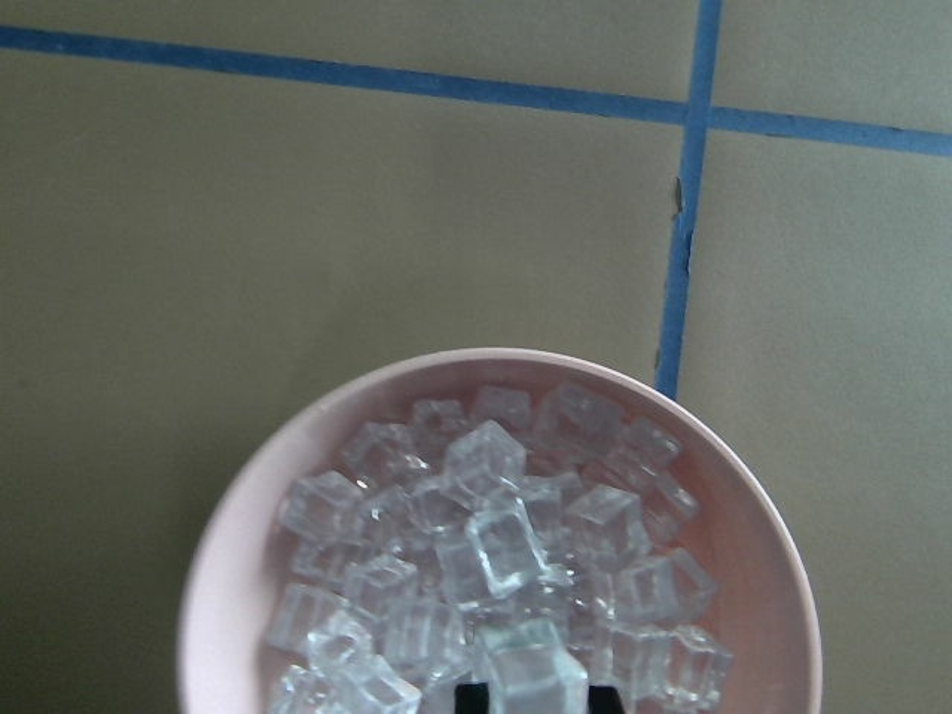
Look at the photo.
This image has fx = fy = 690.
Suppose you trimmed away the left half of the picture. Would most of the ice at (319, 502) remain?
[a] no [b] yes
a

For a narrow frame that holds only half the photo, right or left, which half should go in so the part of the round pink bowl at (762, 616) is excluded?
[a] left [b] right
a

